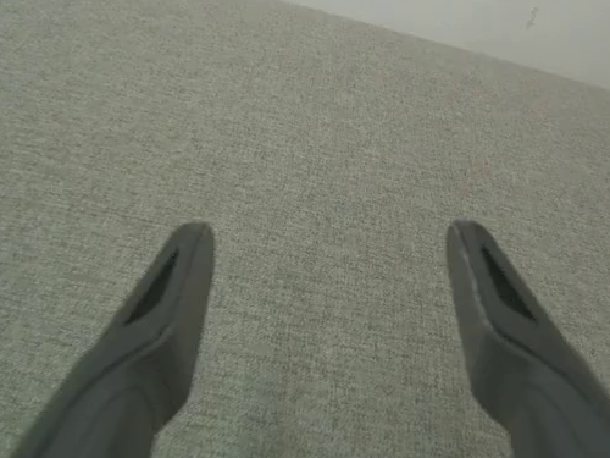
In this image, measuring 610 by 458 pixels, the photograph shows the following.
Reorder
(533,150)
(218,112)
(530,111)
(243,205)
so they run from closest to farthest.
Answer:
(243,205) → (218,112) → (533,150) → (530,111)

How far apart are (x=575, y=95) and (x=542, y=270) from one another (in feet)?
0.61

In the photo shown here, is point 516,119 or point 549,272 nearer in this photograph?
point 549,272

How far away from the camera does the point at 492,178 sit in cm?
27.2

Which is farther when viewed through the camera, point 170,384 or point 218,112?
point 218,112

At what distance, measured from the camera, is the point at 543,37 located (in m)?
0.54

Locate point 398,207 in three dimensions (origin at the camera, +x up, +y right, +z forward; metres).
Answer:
(0.009, 0.038, 0.245)

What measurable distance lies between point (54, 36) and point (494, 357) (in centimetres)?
28.7

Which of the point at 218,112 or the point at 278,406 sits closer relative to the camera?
the point at 278,406

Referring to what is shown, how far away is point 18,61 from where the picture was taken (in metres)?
0.28

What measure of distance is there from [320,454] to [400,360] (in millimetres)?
40

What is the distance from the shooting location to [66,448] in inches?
2.66

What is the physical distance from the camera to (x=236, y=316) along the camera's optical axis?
0.645ft

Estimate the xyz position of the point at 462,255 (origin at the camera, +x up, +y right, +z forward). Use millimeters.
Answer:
(-4, 25, 95)

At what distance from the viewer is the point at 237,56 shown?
0.32 meters

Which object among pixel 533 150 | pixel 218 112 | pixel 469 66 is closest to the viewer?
pixel 218 112

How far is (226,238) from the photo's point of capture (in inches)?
8.57

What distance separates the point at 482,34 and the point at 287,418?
0.47 m

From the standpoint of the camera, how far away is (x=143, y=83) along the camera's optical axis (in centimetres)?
27.8

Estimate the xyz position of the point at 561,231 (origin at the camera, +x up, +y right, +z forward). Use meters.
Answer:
(-0.001, 0.110, 0.254)

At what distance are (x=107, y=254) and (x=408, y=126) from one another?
6.15 inches

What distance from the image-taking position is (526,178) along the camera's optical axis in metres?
0.28

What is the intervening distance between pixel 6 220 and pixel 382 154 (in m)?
0.15
